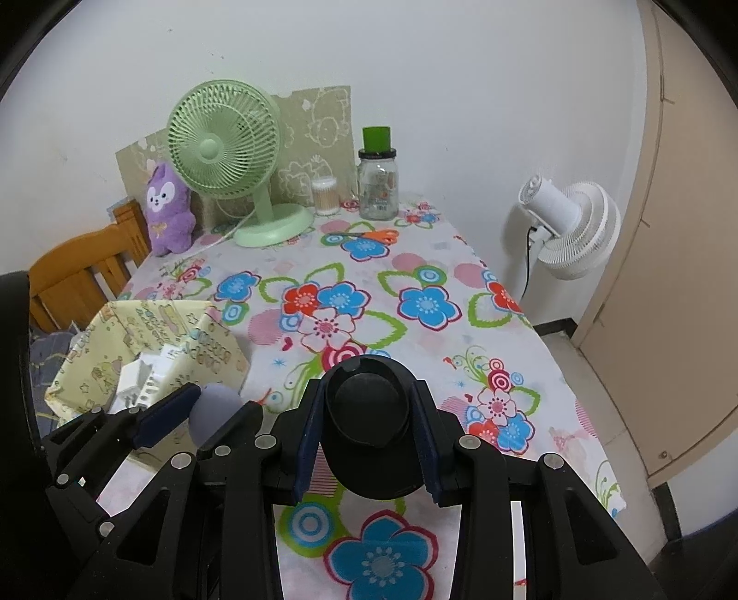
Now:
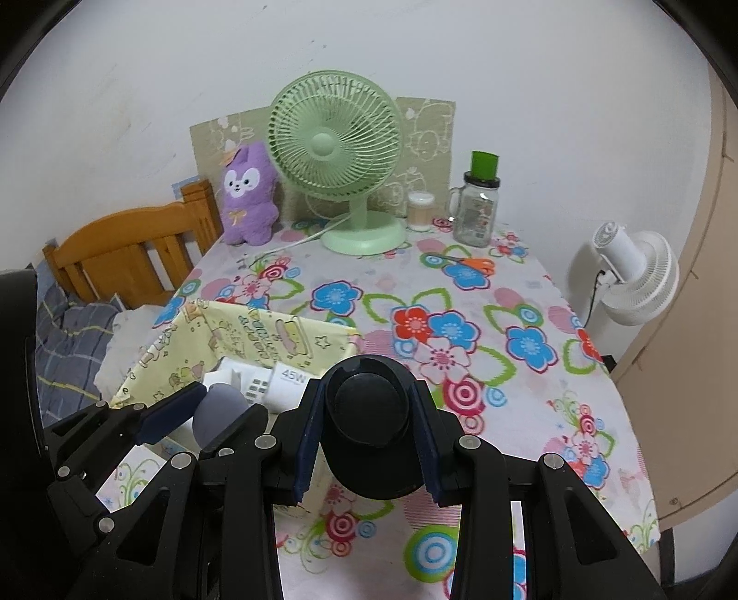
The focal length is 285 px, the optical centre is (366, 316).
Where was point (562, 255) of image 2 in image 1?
[490, 220]
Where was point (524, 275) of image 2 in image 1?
[431, 239]
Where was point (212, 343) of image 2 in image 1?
[127, 340]
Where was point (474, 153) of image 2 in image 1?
[365, 130]
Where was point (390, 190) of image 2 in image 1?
[298, 181]
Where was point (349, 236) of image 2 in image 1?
[256, 230]
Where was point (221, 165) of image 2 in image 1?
[145, 184]
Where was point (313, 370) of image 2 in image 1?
[196, 349]
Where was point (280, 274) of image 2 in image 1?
[194, 275]
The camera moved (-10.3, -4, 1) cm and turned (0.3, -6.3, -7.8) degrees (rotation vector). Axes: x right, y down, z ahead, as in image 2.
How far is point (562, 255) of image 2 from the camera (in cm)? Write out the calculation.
In image 1: (490, 220)
Lens distortion: too large to triangulate
Estimated depth: about 68.2 cm
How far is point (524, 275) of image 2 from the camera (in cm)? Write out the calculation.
In image 1: (431, 239)
Lens distortion: too large to triangulate
Estimated depth: about 45.7 cm
